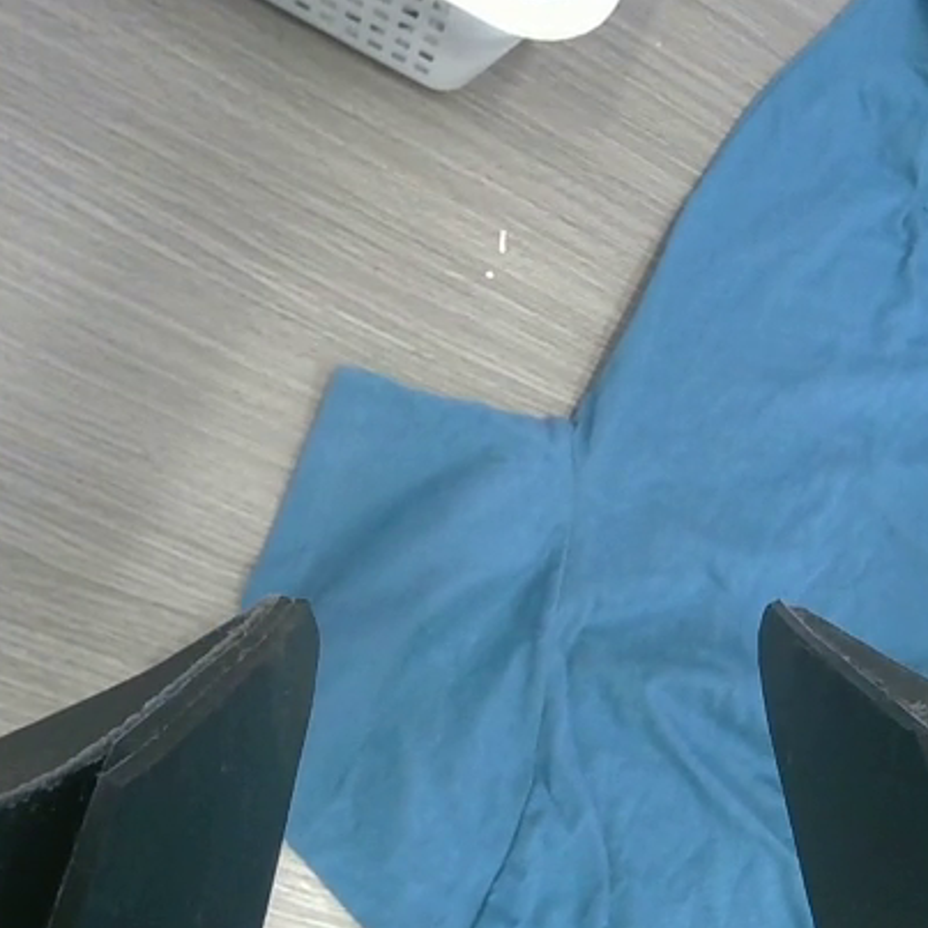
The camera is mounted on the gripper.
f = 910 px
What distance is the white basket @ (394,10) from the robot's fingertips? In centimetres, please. 27.9
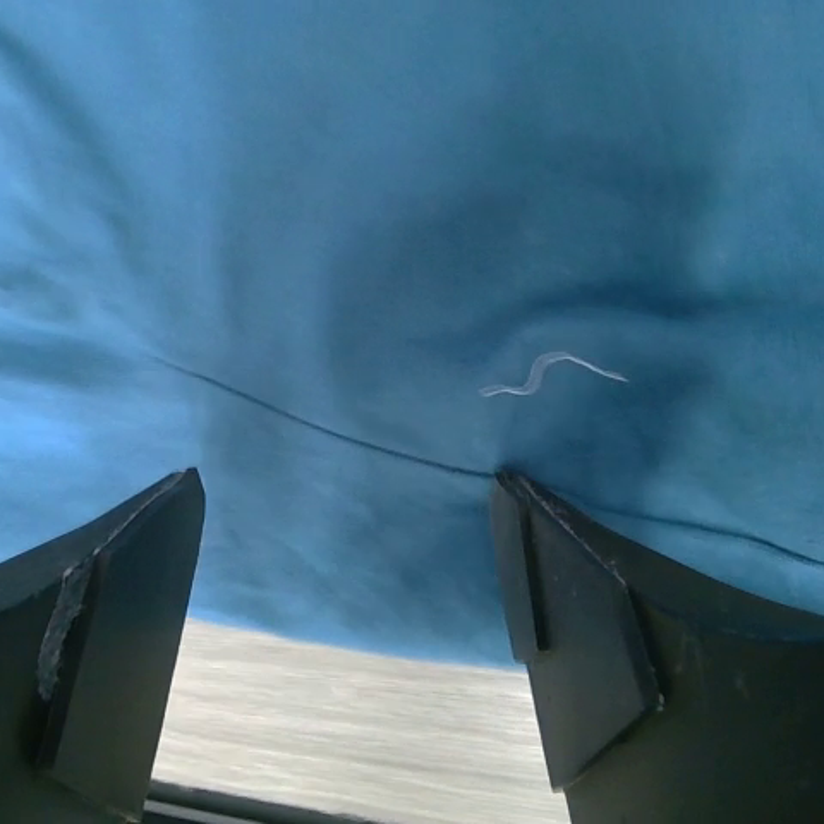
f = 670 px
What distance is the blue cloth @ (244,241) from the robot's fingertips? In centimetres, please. 5.8
